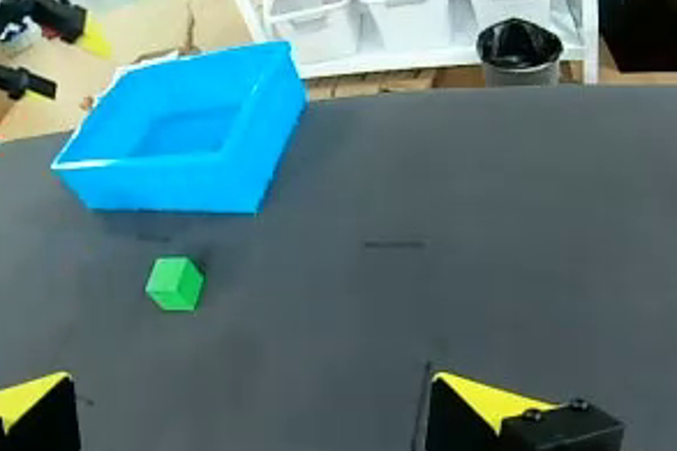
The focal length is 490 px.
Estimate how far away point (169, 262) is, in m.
0.37
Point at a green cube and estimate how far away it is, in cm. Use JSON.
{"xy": [174, 278], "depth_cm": 36.0}
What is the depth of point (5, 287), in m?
0.48
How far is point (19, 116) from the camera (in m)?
2.91
